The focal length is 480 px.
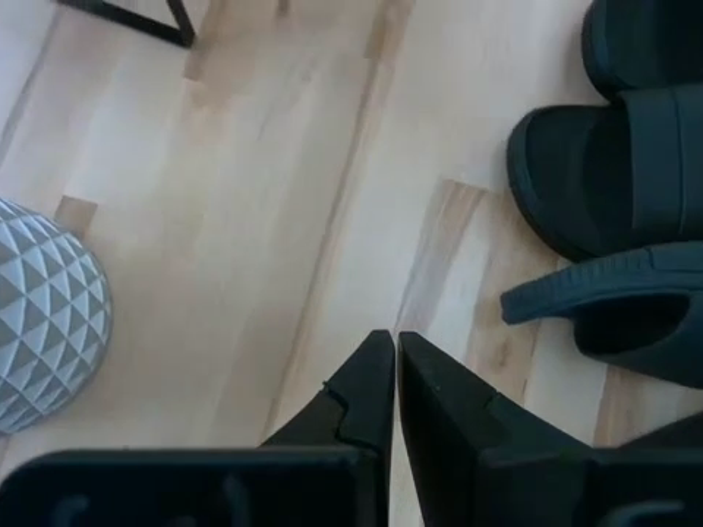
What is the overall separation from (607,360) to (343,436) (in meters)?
0.239

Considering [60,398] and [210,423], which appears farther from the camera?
[210,423]

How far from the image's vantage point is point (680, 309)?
0.671 ft

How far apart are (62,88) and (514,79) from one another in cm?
29.4

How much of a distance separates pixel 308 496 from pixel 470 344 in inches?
10.35

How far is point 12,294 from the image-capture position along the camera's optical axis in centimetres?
18.7

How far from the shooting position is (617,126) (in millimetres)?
274

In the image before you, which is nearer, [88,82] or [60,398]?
[60,398]

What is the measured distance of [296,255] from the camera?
11.47 inches

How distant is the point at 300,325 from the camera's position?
0.935 feet

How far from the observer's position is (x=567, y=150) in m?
0.284

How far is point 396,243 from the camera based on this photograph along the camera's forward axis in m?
0.294

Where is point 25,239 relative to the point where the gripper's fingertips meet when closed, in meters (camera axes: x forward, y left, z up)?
(0.100, 0.155, 0.031)

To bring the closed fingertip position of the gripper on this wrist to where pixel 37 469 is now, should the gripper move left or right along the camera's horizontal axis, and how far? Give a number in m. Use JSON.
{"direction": "left", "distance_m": 0.034}

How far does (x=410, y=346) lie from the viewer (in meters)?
0.095

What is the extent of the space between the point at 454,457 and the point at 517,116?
28.9cm

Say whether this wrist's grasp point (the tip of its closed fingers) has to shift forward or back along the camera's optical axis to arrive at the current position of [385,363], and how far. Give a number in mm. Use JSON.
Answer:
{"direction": "back", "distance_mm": 24}

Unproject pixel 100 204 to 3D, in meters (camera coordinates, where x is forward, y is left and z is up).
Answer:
(0.293, 0.155, 0.037)

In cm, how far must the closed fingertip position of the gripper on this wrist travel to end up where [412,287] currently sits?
18.3

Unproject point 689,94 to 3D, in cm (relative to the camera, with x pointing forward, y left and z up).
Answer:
(25.3, -18.1, 9.1)

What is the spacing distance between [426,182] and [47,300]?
21.5 centimetres

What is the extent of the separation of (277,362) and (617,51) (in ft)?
0.905

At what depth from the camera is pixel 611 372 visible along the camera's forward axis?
283mm

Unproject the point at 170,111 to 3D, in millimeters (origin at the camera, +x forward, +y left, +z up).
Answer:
(303, 115, 97)
